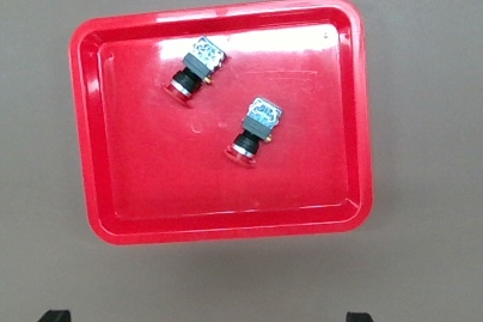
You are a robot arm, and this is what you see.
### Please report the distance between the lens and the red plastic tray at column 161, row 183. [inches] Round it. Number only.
22

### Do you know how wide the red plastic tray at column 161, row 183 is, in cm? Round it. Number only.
33

